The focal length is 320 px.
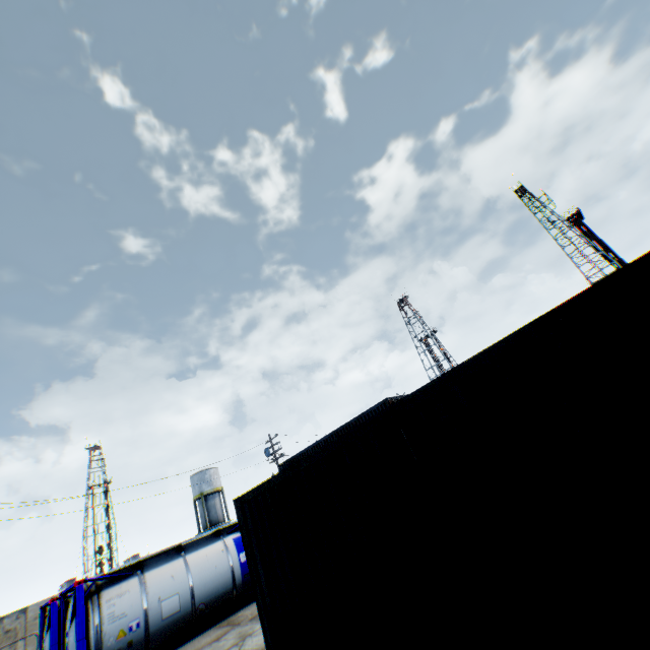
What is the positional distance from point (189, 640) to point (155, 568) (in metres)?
2.60

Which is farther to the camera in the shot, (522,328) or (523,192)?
(523,192)

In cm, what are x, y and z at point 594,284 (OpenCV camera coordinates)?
(259, -39, 312)

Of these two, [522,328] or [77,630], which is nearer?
[522,328]

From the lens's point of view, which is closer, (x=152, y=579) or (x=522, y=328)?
(x=522, y=328)

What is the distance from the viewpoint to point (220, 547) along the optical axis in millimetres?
13234

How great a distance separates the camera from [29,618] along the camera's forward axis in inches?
773

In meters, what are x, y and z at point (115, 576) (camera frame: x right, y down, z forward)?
(-7.05, 8.45, 10.93)

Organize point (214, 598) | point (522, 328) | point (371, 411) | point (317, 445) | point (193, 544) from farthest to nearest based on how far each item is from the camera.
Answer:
point (317, 445)
point (371, 411)
point (193, 544)
point (214, 598)
point (522, 328)

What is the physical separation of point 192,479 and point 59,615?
37336mm

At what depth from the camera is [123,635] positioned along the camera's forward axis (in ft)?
33.3

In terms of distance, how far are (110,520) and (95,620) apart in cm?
8661

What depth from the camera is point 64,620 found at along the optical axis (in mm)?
11359

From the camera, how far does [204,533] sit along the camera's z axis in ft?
43.2

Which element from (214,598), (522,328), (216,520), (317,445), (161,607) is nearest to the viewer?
(522,328)

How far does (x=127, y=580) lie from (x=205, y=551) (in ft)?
8.88

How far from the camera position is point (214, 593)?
40.1ft

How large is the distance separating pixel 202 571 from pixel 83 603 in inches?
146

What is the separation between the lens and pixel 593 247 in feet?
170

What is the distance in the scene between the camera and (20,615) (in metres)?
19.5

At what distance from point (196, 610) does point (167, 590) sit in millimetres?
1370

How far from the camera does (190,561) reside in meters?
12.4

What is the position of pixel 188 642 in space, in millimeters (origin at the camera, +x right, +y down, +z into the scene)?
(-4627, 10750, 11008)
